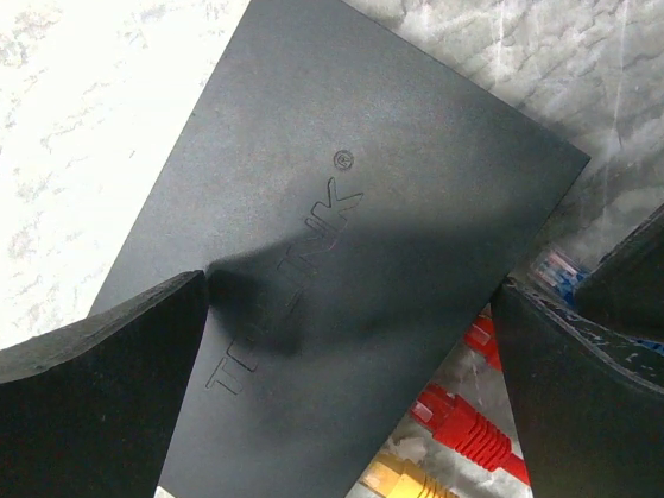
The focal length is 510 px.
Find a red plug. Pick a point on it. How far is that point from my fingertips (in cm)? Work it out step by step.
Where the fingertips would meet: pixel (347, 284), depth ≈ 14.9 cm
Red plug: pixel (465, 432), depth ≈ 15.4 cm
Forward = object depth - fingertip depth = 15.4 - 14.9 = 0.5 cm
Right of the fingertips ≈ 3.5 cm
Down from the fingertips ≈ 4.5 cm
Straight-line distance = sqrt(forward^2 + right^2 + down^2) = sqrt(0.5^2 + 3.5^2 + 4.5^2) = 5.7 cm
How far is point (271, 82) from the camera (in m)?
0.141
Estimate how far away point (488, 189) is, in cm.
13.4
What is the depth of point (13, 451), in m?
0.070
